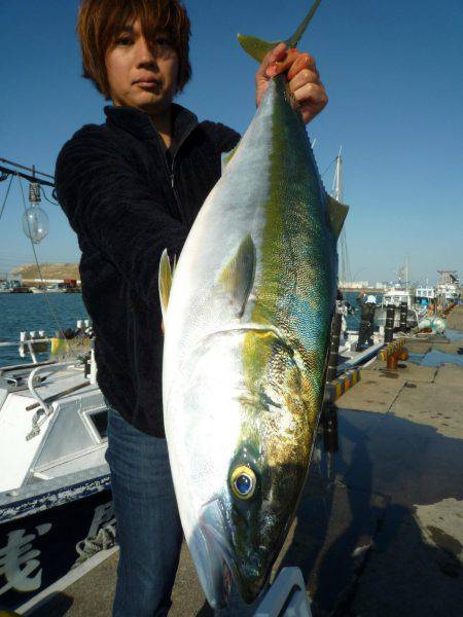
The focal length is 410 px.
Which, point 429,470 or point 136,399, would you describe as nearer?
point 136,399

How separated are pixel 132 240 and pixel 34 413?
16.1 feet

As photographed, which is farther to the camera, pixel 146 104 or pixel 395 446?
pixel 395 446

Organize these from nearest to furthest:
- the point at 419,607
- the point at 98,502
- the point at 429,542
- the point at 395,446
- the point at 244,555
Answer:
the point at 244,555 → the point at 419,607 → the point at 429,542 → the point at 98,502 → the point at 395,446

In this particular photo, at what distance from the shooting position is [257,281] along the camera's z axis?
1.10 m

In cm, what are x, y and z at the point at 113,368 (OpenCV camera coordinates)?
(-46, 23, 159)

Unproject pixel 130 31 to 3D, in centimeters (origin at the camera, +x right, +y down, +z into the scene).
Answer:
(-39, -108, 160)

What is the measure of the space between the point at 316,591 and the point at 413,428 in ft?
14.8

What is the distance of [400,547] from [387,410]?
4.46 metres

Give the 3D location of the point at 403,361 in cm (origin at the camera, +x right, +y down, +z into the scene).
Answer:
(543, 167, 1292)

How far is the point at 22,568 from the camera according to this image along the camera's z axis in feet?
13.1

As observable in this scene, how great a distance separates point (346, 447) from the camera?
5832 millimetres

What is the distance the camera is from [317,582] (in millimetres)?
3049

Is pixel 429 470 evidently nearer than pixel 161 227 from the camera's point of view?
No

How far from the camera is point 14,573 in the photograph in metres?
3.95

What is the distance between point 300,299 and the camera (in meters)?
1.12

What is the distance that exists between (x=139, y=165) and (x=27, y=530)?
396cm

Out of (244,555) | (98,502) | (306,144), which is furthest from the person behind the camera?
(98,502)

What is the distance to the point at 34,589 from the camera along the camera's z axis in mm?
4012

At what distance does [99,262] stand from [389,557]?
11.0 ft

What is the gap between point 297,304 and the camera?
1106 mm

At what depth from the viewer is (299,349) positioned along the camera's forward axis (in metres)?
1.10

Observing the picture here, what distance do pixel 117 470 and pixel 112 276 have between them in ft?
2.48
